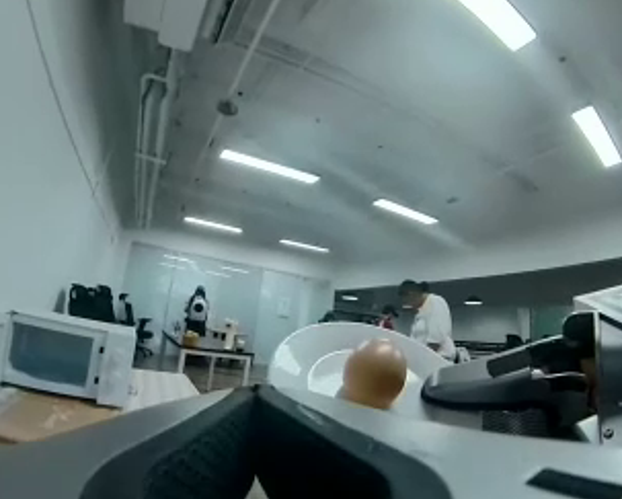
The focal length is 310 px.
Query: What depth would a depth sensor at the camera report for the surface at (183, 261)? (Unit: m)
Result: 5.70 m
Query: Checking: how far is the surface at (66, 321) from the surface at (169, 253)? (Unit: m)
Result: 5.24 m
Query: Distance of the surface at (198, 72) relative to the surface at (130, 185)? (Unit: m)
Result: 3.07 m
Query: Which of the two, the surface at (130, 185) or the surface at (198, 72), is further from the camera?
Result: the surface at (130, 185)
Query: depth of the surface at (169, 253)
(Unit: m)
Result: 5.64 m
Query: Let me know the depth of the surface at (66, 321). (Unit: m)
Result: 0.79 m
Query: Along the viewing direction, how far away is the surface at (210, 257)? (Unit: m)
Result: 5.86 m
